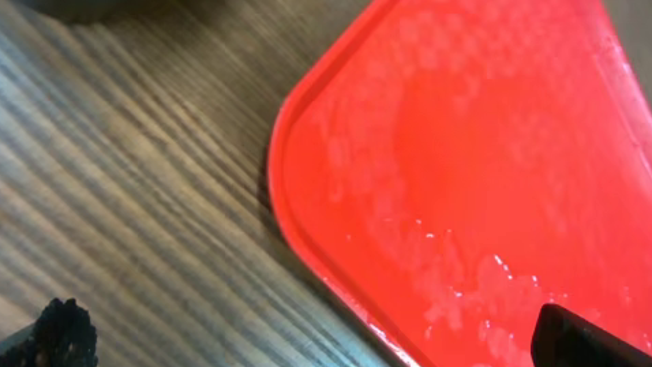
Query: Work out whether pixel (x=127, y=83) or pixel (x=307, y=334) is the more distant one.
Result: Pixel (x=307, y=334)
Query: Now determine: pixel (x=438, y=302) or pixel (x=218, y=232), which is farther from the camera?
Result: Pixel (x=438, y=302)
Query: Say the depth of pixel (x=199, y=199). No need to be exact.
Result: Approx. 163 mm
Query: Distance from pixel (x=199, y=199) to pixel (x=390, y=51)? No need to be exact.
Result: Approx. 120 mm
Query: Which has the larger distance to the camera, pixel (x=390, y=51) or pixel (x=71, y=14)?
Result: Pixel (x=390, y=51)
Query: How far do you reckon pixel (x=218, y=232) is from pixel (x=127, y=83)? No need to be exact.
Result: Approx. 62 mm
